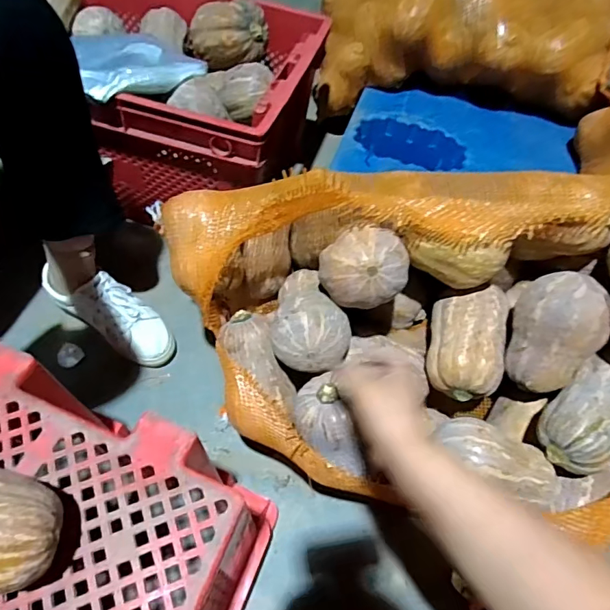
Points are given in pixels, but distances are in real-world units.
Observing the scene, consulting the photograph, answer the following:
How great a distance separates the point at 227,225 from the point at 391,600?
564mm

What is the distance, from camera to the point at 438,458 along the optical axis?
1.188 feet

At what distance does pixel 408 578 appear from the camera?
2.140ft

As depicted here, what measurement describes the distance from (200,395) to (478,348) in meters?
0.448

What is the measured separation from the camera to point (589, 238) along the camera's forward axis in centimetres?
56.6

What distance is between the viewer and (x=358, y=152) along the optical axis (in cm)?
96.0

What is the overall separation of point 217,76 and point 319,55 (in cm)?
20.6

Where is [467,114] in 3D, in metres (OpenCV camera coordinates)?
(0.380, -0.445, 1.110)

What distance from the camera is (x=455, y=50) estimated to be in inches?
41.02

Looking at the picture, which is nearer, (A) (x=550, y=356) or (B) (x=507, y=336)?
(A) (x=550, y=356)

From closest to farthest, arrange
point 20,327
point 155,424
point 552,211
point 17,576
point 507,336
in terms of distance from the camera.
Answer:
point 17,576 → point 155,424 → point 552,211 → point 507,336 → point 20,327

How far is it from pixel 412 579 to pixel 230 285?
0.497 m

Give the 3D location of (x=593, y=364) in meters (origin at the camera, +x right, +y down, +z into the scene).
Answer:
(0.354, 0.073, 0.577)

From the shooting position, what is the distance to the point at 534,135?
113.1 centimetres

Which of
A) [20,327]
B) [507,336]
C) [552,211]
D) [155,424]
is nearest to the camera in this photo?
[155,424]

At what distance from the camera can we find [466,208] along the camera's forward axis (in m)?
0.567

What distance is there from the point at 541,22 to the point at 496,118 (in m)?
0.199

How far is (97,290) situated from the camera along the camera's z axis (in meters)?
0.756

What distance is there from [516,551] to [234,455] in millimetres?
491

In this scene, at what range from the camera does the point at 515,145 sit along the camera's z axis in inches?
43.38

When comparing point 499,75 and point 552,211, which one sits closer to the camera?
point 552,211

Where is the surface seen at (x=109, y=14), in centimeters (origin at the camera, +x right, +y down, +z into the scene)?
(-39.7, -58.8, 93.2)
